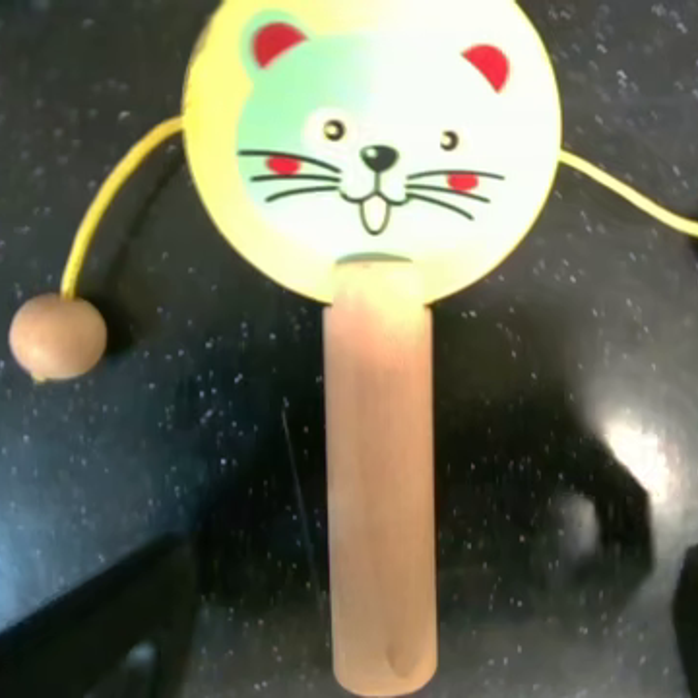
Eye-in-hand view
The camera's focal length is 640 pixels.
In the tool frame, the up-or-down offset from the tool line to the cat-faced rattle drum is 4.9 centimeters up.
The estimated depth of the cat-faced rattle drum from the camera is 8.7 centimeters.
Relative to the gripper, the cat-faced rattle drum is on the left.
